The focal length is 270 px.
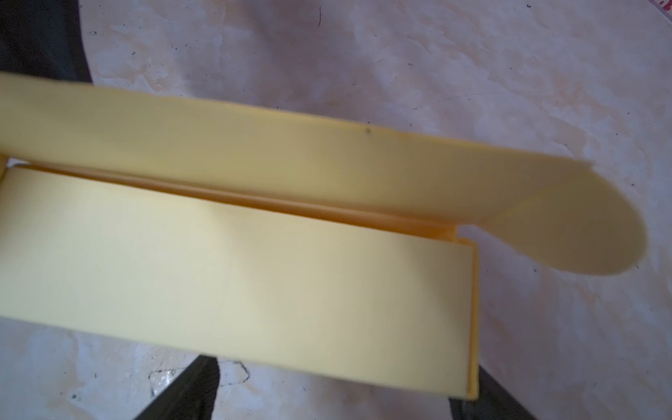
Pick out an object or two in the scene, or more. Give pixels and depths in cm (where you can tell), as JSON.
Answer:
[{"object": "flat panel", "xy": [229, 280], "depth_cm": 7.4}, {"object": "lid", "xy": [270, 146]}]

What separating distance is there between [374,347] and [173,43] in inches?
10.61

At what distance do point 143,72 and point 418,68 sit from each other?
229 millimetres

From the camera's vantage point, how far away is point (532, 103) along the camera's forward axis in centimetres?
24.4

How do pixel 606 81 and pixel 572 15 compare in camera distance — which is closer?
pixel 606 81

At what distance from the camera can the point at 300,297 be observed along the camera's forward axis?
0.241ft

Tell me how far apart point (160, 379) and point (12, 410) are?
77 mm

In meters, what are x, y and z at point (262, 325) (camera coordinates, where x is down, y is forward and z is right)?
(0.029, 0.071, -0.020)

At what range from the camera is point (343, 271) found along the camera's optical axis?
0.076 meters

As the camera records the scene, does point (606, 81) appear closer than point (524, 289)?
No

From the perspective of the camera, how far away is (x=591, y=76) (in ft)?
0.860

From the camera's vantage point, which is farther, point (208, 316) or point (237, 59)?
point (237, 59)

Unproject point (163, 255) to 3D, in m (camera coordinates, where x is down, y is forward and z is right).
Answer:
(0.012, 0.075, -0.049)

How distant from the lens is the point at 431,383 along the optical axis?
0.070 m

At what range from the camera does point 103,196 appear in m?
0.079

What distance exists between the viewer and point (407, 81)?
9.37 inches

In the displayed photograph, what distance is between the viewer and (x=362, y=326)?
0.237ft

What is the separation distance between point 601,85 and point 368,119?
225mm
